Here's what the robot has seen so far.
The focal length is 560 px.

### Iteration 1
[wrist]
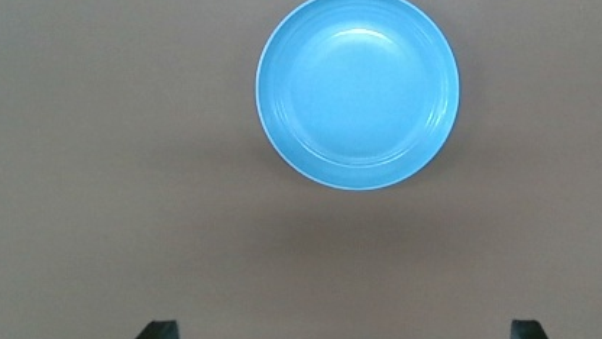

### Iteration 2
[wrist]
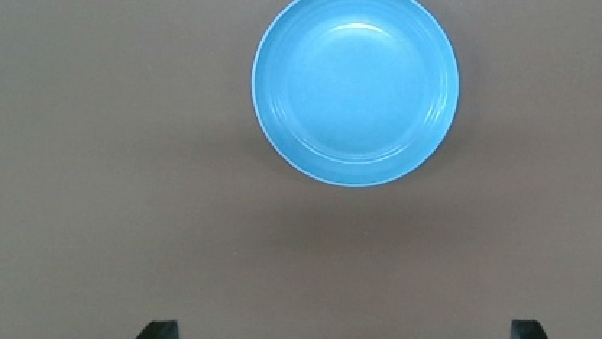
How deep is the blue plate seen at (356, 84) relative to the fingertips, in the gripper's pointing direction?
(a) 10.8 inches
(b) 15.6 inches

(b)

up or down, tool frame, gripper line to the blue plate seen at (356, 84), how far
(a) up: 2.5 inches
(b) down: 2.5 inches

(a)

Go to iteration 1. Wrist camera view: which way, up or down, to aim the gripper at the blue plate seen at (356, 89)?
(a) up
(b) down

(a)

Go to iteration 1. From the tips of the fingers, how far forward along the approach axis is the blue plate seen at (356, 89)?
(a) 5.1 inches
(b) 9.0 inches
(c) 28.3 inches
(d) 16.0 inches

(d)

